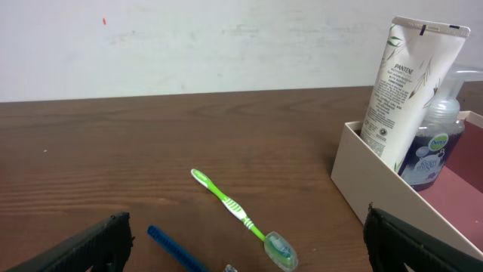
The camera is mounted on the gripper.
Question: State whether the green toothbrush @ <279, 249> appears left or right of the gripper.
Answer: right

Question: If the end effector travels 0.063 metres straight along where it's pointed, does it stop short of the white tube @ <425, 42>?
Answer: yep

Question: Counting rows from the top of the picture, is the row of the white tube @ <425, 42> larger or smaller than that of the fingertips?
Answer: smaller

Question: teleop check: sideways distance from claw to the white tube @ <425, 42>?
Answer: right by 15.6 centimetres

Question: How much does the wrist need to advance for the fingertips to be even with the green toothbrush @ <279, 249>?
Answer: 9.4 centimetres

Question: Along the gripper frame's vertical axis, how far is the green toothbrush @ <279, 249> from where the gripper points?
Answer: down by 13.0 centimetres

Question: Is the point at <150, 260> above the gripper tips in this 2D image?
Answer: nope

